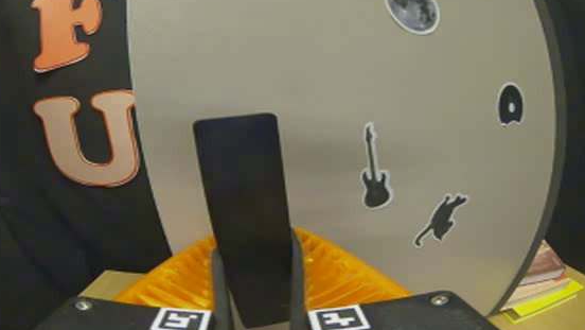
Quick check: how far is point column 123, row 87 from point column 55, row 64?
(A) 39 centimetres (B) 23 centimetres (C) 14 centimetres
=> (B)
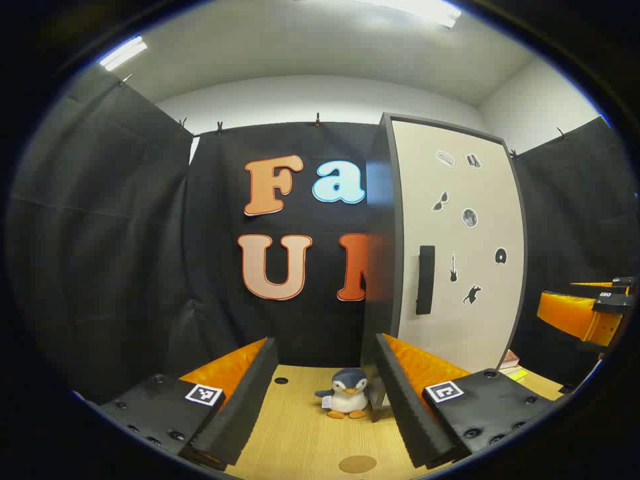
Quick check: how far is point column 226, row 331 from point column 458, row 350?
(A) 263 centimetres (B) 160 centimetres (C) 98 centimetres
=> (C)
